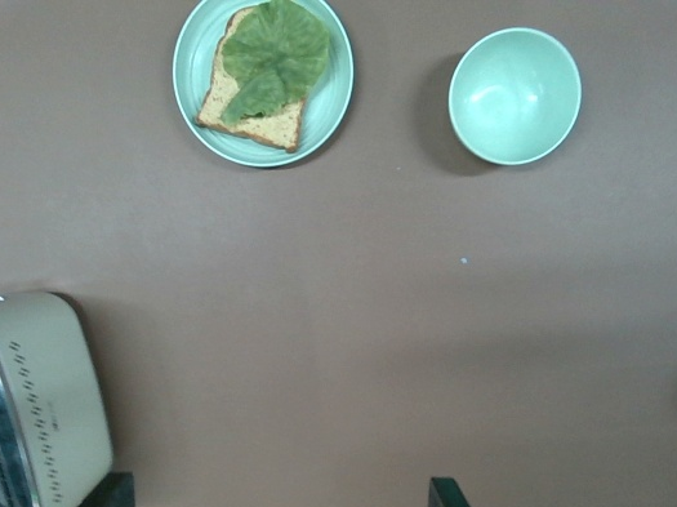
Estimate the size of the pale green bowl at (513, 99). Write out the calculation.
Actual size ≈ 13.5 cm
Edge pixels: (515, 29), (515, 164)
Apparent size = 164 - 29 = 135 px
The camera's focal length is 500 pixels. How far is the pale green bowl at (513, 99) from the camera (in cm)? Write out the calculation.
Distance from the camera = focal length * actual size / apparent size = 500 * 13.5 / 135 = 50.0 cm
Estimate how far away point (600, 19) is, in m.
0.55
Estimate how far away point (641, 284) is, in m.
0.59
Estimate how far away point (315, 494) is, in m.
0.65
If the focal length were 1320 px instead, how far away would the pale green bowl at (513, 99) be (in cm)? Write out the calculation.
Distance from the camera = focal length * actual size / apparent size = 1320 * 13.5 / 135 = 132.0 cm
